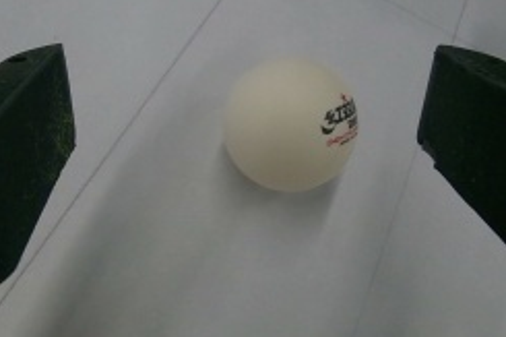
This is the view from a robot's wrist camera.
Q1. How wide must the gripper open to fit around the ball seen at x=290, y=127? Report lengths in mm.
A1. Approximately 38mm.

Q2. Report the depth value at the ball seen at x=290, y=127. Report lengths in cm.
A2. Approximately 11.8cm.

